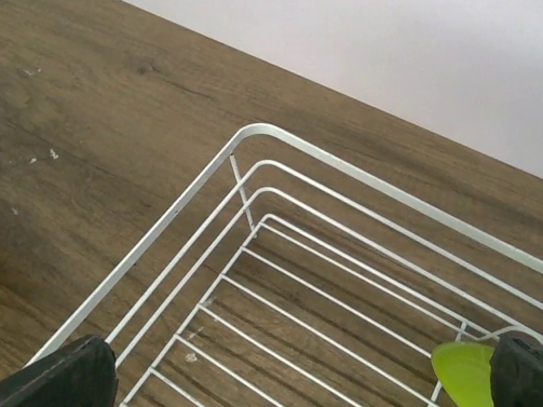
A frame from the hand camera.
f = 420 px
Checking: how far is the spot at 118,328 from my camera right now, in centimetres? Leave out the unit.

27.3

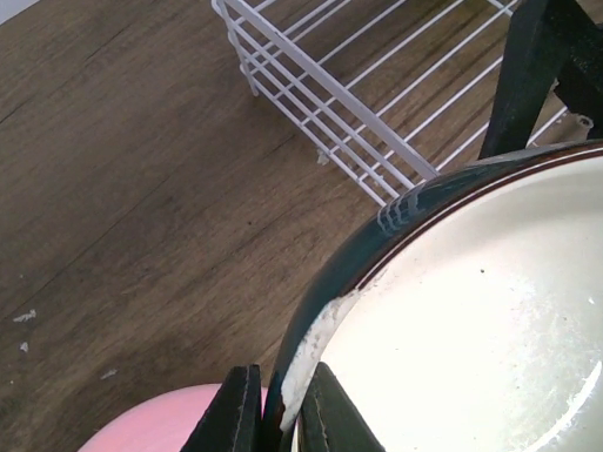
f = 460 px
Checking: how far is the spot at 35,116 from my camera right now, in centimetres? Leave out the unit.

35.2

